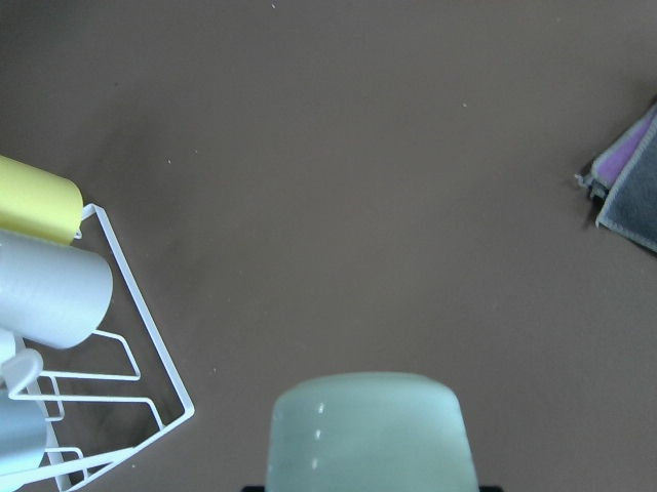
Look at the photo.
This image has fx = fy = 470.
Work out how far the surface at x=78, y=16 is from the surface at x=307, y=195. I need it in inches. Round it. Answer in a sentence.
The actual distance between the surface at x=78, y=16 and the surface at x=307, y=195 is close to 15 inches.
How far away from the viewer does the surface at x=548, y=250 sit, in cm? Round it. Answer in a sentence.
Looking through the camera, the surface at x=548, y=250 is about 38 centimeters away.
